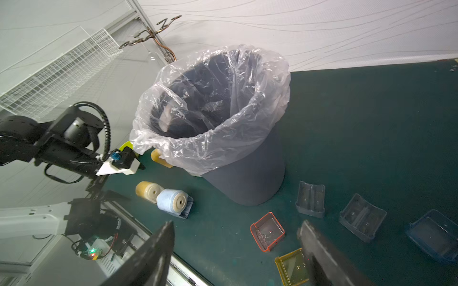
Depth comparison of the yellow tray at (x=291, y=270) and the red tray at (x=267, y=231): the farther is the red tray.
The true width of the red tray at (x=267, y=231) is 0.068 m.
